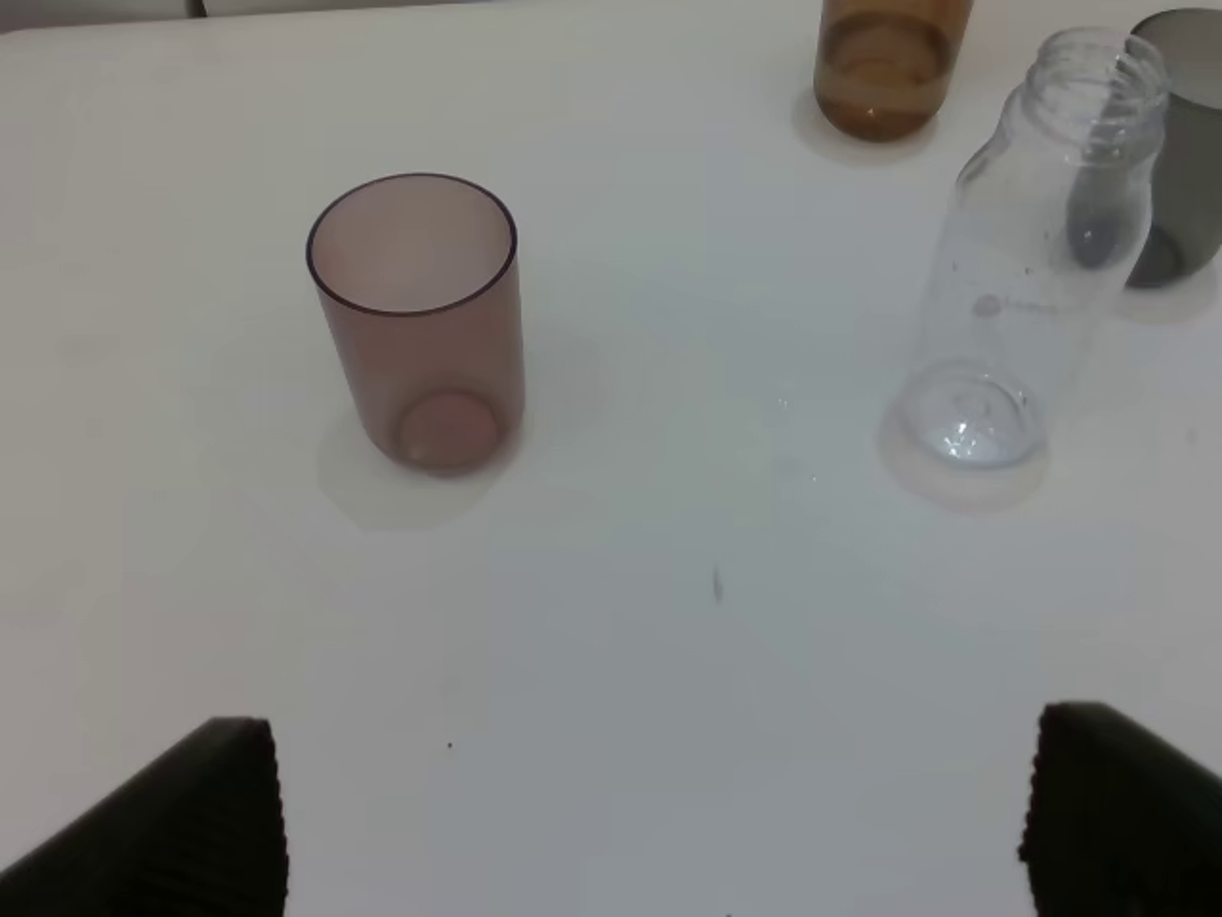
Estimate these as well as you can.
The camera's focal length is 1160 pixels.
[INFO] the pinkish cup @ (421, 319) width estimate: 6.6 centimeters
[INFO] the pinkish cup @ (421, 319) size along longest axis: 11.4 centimeters
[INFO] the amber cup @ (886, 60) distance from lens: 55.0 centimeters
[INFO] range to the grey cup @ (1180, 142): 45.6 centimeters
